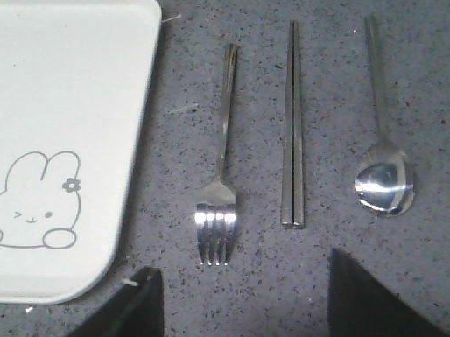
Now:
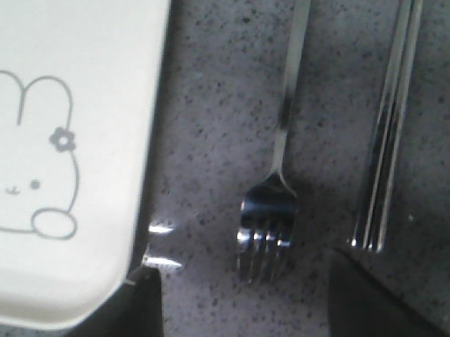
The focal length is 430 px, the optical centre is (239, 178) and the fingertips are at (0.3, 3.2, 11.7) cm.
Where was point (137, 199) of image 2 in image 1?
[121, 217]
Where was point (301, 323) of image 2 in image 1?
[254, 289]
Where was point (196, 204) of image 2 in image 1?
[166, 215]
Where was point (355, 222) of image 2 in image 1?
[283, 213]
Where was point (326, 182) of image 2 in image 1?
[258, 190]
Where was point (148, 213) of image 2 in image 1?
[129, 225]
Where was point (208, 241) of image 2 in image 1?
[176, 239]
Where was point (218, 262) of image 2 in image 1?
[184, 252]
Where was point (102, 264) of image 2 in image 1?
[93, 260]
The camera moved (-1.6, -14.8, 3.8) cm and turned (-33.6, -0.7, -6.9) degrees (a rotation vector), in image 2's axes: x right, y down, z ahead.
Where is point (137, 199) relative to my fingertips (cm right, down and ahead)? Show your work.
In image 1: (121, 217)
Lens distortion: small
Corrected for the turn = (121, 217) rotated by (33.6, 0.7, 6.9) degrees = (123, -71)
Shift in y = -71 - 199 = -270 px
Pixels from centre = -71 - 178 = -249 px
Depth = (focal length * move down - pixels from centre * move ahead) / shift = (430 * (-14.8) - (-249) * 3.8) / (-270) = (-6364 - (-946.2)) / (-270) = -5417.8 / (-270) = 20.1 cm
Right of the camera = (x - centre x) * depth / focal length = (137 - 239) * 20.1 / 430 = -4.8 cm
Down from the camera = (y - centre y) * depth / focal length = (199 - 178) * 20.1 / 430 = 1.0 cm
From the fingertips = (right, down, depth) - fingertips = (-4.8, 1.0, 20.1) - (0.3, 3.2, 11.7) = (-5.1, -2.2, 8.4) cm
Between the fingers? no
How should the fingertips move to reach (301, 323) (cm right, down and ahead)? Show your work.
In image 1: (254, 289)
Lens distortion: small
Corrected for the turn = (254, 289) rotated by (33.6, 0.7, 6.9) degrees = (262, 31)
Shift in y = 31 - 323 = -292 px
Pixels from centre = 31 - 178 = -147 px
Depth = (focal length * move down - pixels from centre * move ahead) / shift = (430 * (-14.8) - (-147) * 3.8) / (-292) = (-6364 - (-558.6)) / (-292) = -5805.4 / (-292) = 19.9 cm
Right of the camera = (x - centre x) * depth / focal length = (301 - 239) * 19.9 / 430 = 2.9 cm
Down from the camera = (y - centre y) * depth / focal length = (323 - 178) * 19.9 / 430 = 6.7 cm
From the fingertips = (right, down, depth) - fingertips = (2.9, 6.7, 19.9) - (0.3, 3.2, 11.7) = (2.6, 3.5, 8.2) cm
Between the fingers? no
